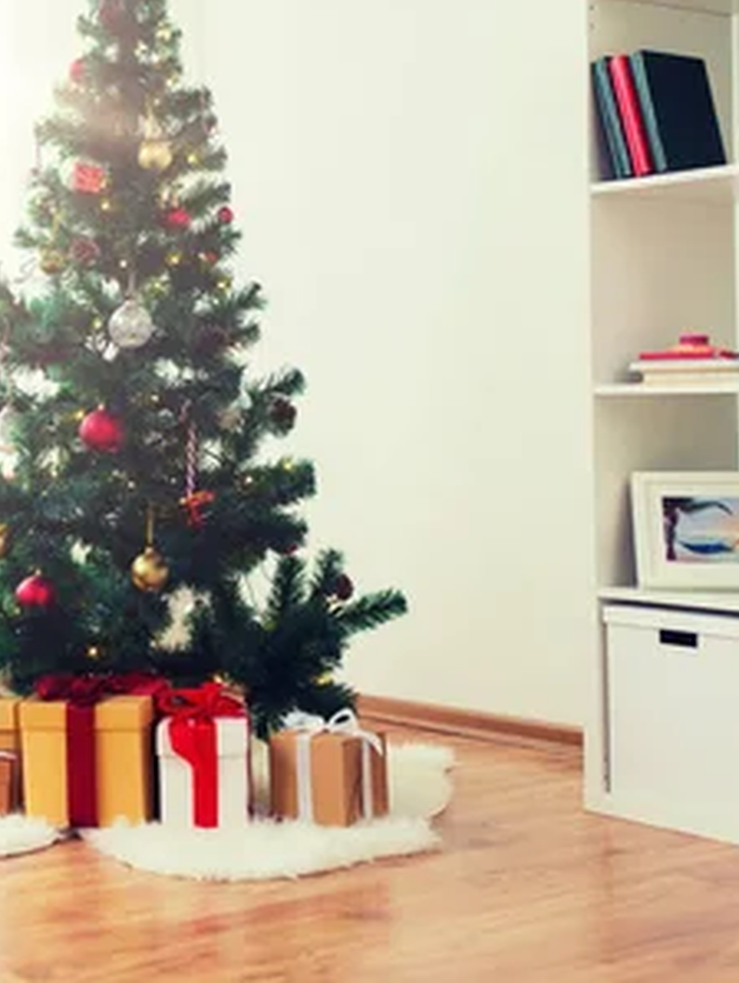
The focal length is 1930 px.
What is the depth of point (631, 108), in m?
3.369
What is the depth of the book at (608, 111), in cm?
340.2
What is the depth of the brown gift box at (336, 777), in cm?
316.4
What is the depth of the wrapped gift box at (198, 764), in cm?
313.7
